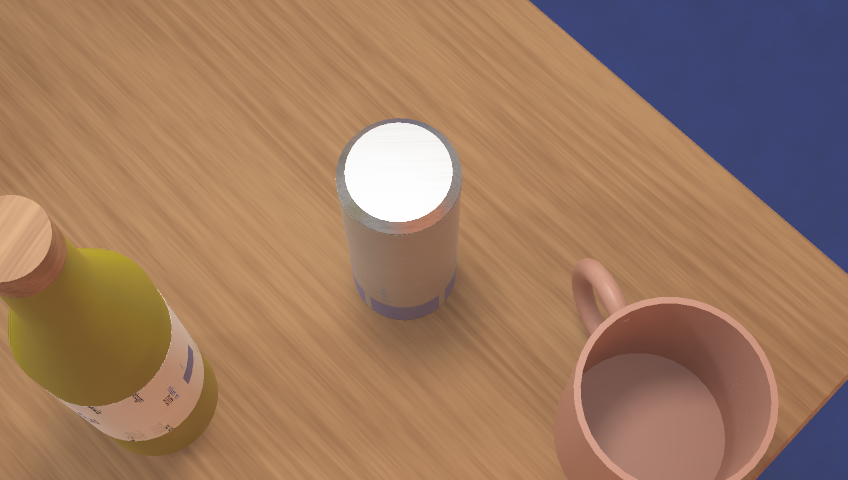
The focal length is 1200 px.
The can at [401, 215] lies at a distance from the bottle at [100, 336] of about 0.13 m.
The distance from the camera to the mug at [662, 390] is 0.60 m.
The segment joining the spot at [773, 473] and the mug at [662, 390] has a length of 0.80 m.
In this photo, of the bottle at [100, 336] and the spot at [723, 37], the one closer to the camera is the bottle at [100, 336].
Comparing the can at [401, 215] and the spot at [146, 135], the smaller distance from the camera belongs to the can at [401, 215].
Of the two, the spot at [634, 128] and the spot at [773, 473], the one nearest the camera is the spot at [634, 128].
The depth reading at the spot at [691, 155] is 0.65 m.
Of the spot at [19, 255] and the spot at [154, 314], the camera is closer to the spot at [19, 255].
